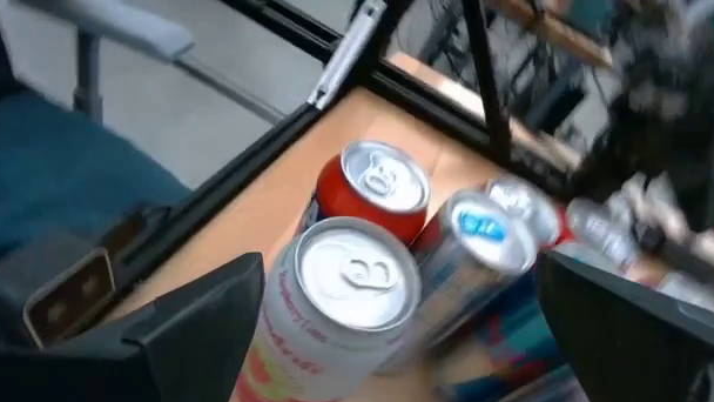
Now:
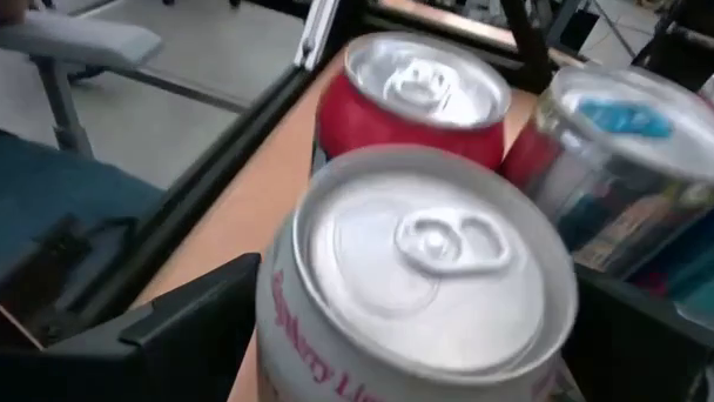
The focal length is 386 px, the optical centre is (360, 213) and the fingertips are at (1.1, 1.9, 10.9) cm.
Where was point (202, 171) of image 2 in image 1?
[223, 179]
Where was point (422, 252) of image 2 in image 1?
[352, 274]
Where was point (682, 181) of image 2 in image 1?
[495, 270]
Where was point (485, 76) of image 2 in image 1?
[424, 177]
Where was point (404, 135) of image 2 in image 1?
[364, 209]
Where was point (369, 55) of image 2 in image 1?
[356, 152]
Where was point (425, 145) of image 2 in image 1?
[373, 221]
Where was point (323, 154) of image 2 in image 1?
[317, 205]
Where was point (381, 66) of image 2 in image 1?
[361, 161]
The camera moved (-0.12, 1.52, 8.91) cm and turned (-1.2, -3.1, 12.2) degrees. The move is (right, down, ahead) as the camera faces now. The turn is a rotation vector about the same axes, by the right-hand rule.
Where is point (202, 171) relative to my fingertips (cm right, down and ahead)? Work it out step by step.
Same point in image 1: (223, 179)
Lens distortion: small
Without the rotation = (223, 179) rotated by (1.2, 3.1, -12.2) degrees = (241, 199)
Shift in x = 241 - 202 = 39 px
Pixels from centre = 241 - 360 = -119 px
Depth = (focal length * move right - pixels from centre * move ahead) / shift = (386 * (-0.12) - (-119) * 8.91) / 39 = (-46.32 - (-1060.29)) / 39 = 1013.97 / 39 = 26.0 cm
Right of the camera = (x - centre x) * depth / focal length = (202 - 360) * 26.0 / 386 = -10.6 cm
Down from the camera = (y - centre y) * depth / focal length = (171 - 213) * 26.0 / 386 = -2.8 cm
From the fingertips = (right, down, depth) - fingertips = (-10.6, -2.8, 26.0) - (1.1, 1.9, 10.9) = (-11.7, -4.7, 15.1) cm
Would the fingertips close on that exact spot? no
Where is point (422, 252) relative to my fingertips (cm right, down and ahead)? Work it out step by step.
Same point in image 1: (352, 274)
Lens distortion: small
Without the rotation = (352, 274) rotated by (1.2, 3.1, -12.2) degrees = (385, 264)
Shift in x = 385 - 422 = -37 px
Pixels from centre = 385 - 360 = 25 px
Depth = (focal length * move right - pixels from centre * move ahead) / shift = (386 * (-0.12) - 25 * 8.91) / (-37) = (-46.32 - 222.75) / (-37) = -269.07 / (-37) = 7.3 cm
Right of the camera = (x - centre x) * depth / focal length = (422 - 360) * 7.3 / 386 = 1.2 cm
Down from the camera = (y - centre y) * depth / focal length = (252 - 213) * 7.3 / 386 = 0.7 cm
From the fingertips = (right, down, depth) - fingertips = (1.2, 0.7, 7.3) - (1.1, 1.9, 10.9) = (0.1, -1.2, -3.6) cm
Would the fingertips close on that exact spot? no
